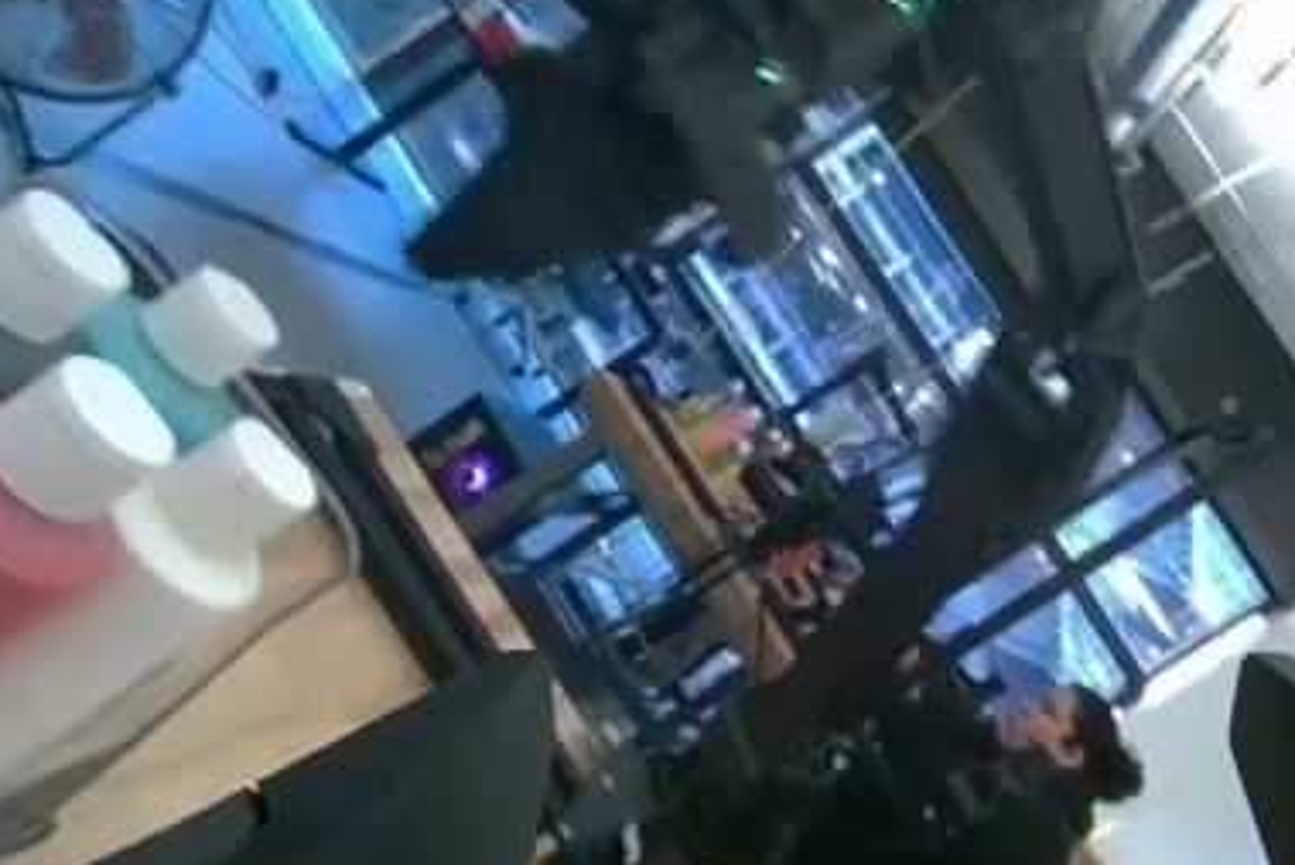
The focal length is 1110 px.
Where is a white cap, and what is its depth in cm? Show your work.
Location: (76, 435)
Opposite edges: (27, 383), (118, 498)
Size in the image = √((118 − 27)² + (498 − 383)²) = 147 px
True size ≈ 2.7 cm
Distance = focal length × true size / size in the image = 1110 × 2.7 / 147 = 20.4 cm
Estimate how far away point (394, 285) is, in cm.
407.3
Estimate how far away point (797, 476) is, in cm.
217.6
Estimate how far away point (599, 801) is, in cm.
70.8
